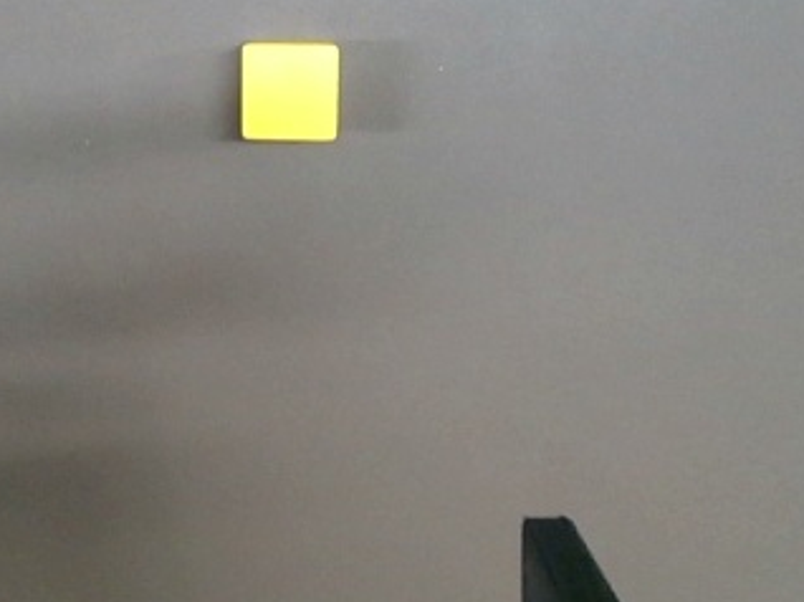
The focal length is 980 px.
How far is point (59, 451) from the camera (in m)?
0.600
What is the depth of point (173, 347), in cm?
58.6
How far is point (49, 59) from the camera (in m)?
0.556
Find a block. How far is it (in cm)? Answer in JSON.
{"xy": [289, 94], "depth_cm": 51.6}
